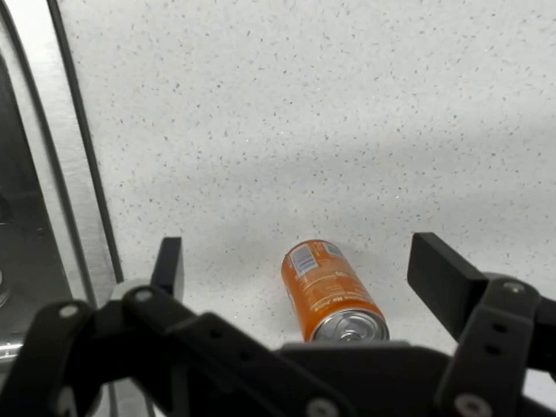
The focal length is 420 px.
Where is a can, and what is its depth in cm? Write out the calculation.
Position in the image: (335, 308)
Edge pixels: (293, 309), (362, 284)
Size in the image = √((362 - 293)² + (309 - 284)²) = 73 px
Physical size ≈ 5.4 cm
Depth = focal length × physical size / size in the image = 420 × 5.4 / 73 = 31.1 cm
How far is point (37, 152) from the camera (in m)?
0.327
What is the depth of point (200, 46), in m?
0.314
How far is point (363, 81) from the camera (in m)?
0.327
